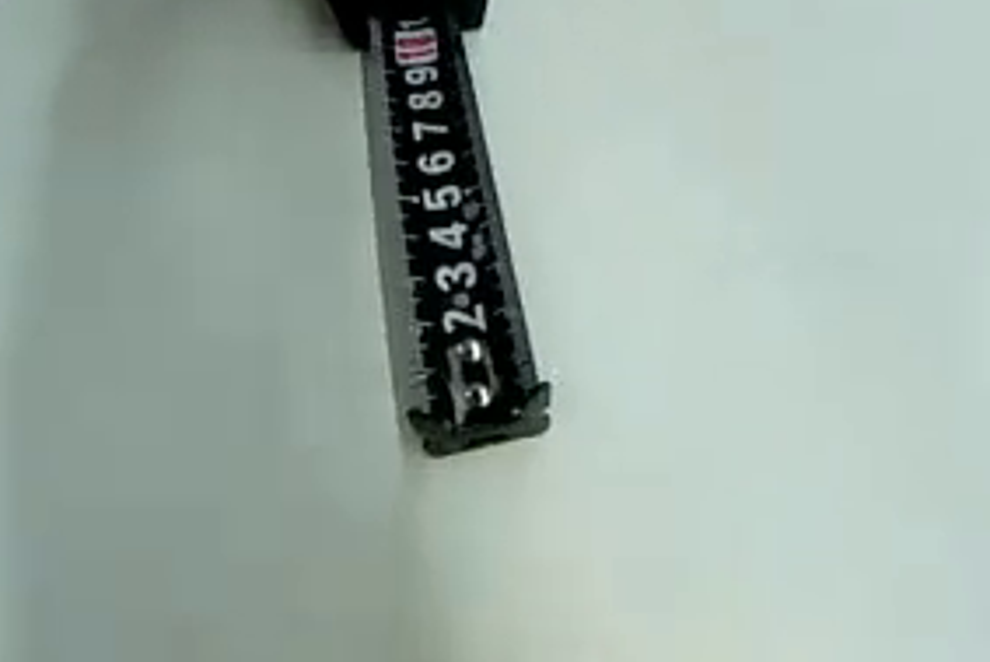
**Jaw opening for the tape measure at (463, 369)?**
roughly 2.6 centimeters

